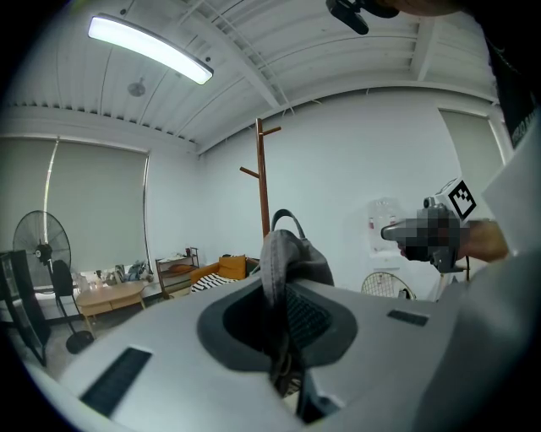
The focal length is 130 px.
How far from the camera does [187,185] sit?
86.38 inches

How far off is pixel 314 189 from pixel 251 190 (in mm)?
890

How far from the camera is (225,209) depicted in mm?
2073

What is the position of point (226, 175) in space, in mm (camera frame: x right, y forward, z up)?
(-772, 2074, 711)

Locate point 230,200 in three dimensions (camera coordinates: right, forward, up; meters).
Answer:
(-0.678, 2.020, 0.259)

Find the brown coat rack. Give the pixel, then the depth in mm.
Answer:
(262,173), 536 mm

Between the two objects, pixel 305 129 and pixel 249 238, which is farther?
pixel 249 238

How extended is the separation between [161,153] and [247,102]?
172.9 cm

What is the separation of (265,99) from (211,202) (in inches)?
75.15

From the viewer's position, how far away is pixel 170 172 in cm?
191.1

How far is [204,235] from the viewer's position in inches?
92.25

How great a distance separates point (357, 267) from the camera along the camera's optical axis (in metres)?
1.147

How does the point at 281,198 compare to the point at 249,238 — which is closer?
the point at 281,198

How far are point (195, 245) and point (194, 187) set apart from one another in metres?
1.172

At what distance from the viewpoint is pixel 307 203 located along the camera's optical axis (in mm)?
1436

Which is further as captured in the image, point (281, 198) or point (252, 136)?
point (252, 136)

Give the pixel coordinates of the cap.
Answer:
[286, 252]

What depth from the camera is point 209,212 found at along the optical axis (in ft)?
7.469

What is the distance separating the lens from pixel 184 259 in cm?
192.7
